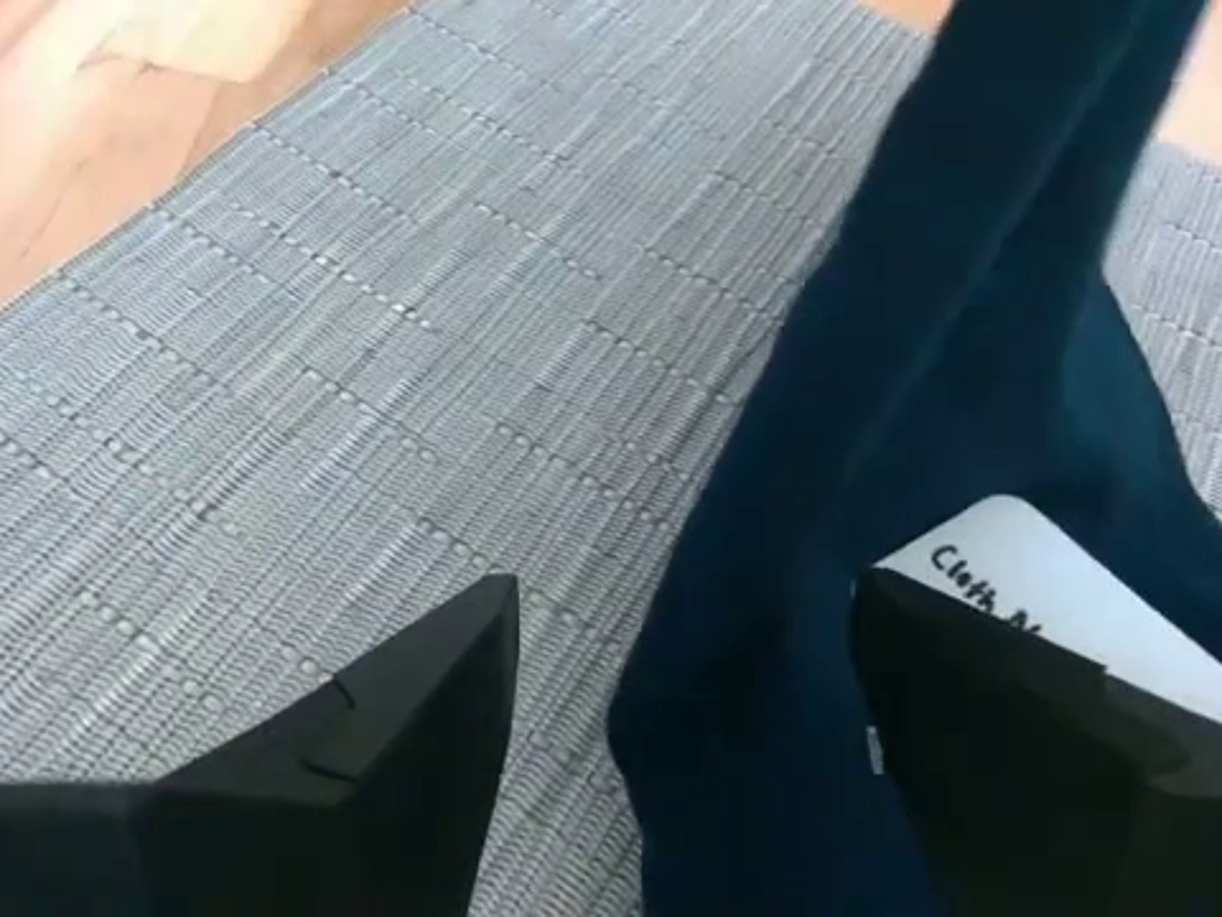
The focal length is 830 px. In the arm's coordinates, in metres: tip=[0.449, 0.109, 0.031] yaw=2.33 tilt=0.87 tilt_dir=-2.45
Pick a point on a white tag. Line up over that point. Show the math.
White tag: at (999, 559)
Going straight down, the gripper lands at: (647, 673)
Error right in the picture ≈ 0.060 m
Error up in the picture ≈ 0.018 m
Picture right, in the arm's axes = (cos(yaw), sin(yaw)) = (cos(2.33), sin(2.33)) = (-0.688, 0.725)
Picture up, in the arm's axes = (-sin(yaw), cos(yaw)) = (-0.725, -0.688)
Move = error right × picture right + error up × picture up = 0.060 × (-0.688, 0.725) + 0.018 × (-0.725, -0.688) = (-0.054, 0.031) m
Goal = tip + move = (0.449, 0.109) + (-0.054, 0.031) = (0.395, 0.140) m
Length of the move = √((-0.054)² + 0.031²) = 0.062 m
Already lined up (within 0.02 m)? 0.062 ≥ 0.02, so no
